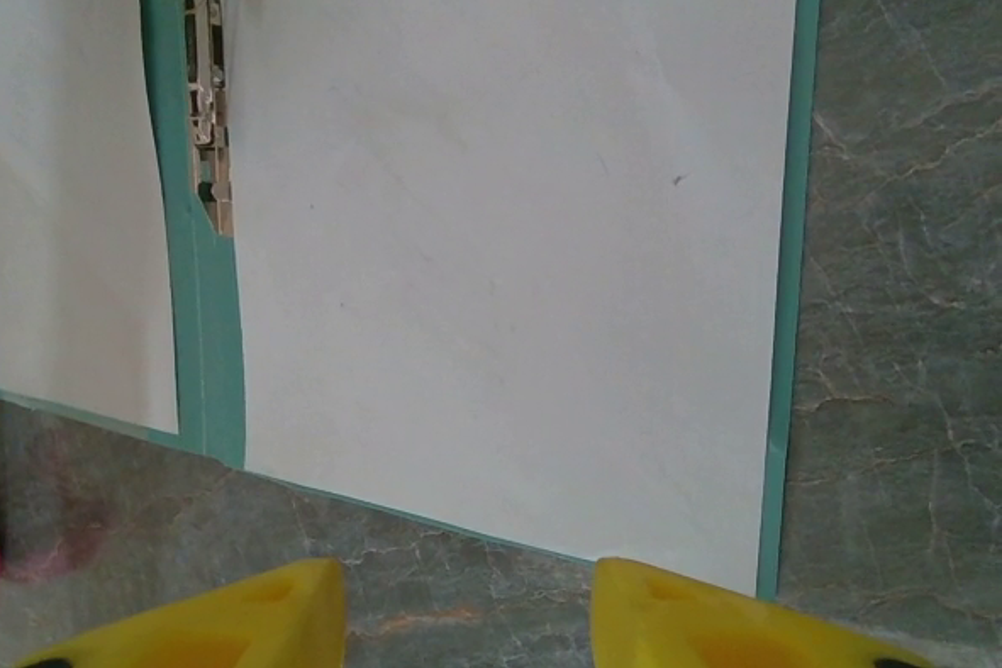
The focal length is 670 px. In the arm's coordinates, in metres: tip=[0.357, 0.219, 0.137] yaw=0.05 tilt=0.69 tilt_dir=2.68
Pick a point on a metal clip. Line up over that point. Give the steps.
Metal clip: at (200, 5)
Going straight down, the gripper lands at: (707, 419)
Offset right in the picture ≈ -0.196 m
Offset up in the picture ≈ 0.144 m
Picture right, in the arm's axes = (cos(yaw), sin(yaw)) = (cos(0.05), sin(0.05)) = (0.999, 0.050)
Picture up, in the arm's axes = (-sin(yaw), cos(yaw)) = (-0.050, 0.999)
Move = offset right · picture right + offset up · picture up = -0.196 · (0.999, 0.050) + 0.144 · (-0.050, 0.999) = (-0.203, 0.134) m
Goal = tip + move = (0.357, 0.219) + (-0.203, 0.134) = (0.154, 0.353) m
Length of the move = √((-0.203)² + 0.134²) = 0.243 m
Lined up to begin with (within 0.02 m)? 0.243 ≥ 0.02, so no
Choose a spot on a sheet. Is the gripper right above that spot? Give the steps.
Sheet: at (511, 146)
Going straight down, the gripper lands at: (707, 419)
Offset right in the picture ≈ -0.062 m
Offset up in the picture ≈ 0.079 m
Picture right, in the arm's axes = (cos(yaw), sin(yaw)) = (cos(0.05), sin(0.05)) = (0.999, 0.050)
Picture up, in the arm's axes = (-sin(yaw), cos(yaw)) = (-0.050, 0.999)
Move = offset right · picture right + offset up · picture up = -0.062 · (0.999, 0.050) + 0.079 · (-0.050, 0.999) = (-0.066, 0.076) m
Goal = tip + move = (0.357, 0.219) + (-0.066, 0.076) = (0.291, 0.295) m
Length of the move = √((-0.066)² + 0.076²) = 0.101 m
Lined up (within 0.02 m)? 0.101 ≥ 0.02, so no
